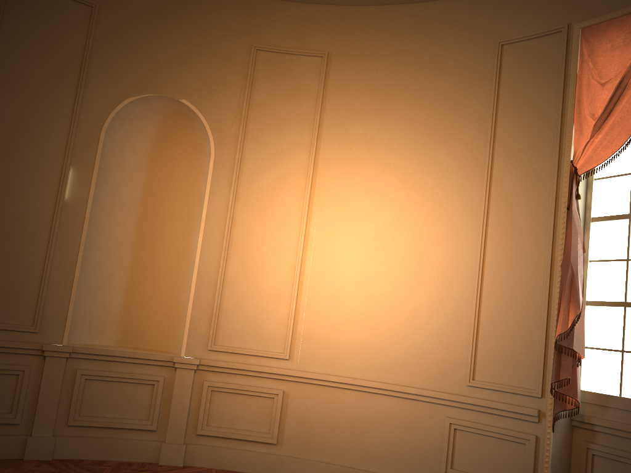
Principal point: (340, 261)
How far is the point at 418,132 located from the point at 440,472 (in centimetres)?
278

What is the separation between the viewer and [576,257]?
3.74 metres

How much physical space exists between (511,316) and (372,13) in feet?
9.92

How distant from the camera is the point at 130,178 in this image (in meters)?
5.09

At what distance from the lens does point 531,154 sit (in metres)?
4.20

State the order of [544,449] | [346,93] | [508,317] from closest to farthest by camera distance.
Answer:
[544,449] < [508,317] < [346,93]

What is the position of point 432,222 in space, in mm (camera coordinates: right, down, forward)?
(766, -330, 4545)

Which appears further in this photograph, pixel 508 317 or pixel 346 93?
pixel 346 93

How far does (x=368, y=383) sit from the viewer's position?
4482 mm

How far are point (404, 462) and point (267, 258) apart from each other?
80.5 inches

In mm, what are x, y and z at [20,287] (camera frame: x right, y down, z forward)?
(-2521, 206, 4304)

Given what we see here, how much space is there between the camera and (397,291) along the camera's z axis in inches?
180

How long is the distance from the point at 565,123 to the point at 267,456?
3.55 metres

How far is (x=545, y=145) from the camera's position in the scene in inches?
163

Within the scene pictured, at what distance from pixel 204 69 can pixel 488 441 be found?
13.0 ft

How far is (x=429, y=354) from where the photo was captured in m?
4.38

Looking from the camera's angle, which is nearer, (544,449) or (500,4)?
(544,449)

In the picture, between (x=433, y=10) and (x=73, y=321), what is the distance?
4104 mm

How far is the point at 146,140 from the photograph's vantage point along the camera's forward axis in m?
5.16

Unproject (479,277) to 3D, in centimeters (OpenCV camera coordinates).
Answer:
(108, 12, 426)

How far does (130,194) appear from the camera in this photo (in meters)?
5.09

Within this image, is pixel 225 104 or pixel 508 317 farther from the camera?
pixel 225 104

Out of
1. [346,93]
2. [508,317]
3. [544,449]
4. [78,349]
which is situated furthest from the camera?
[346,93]
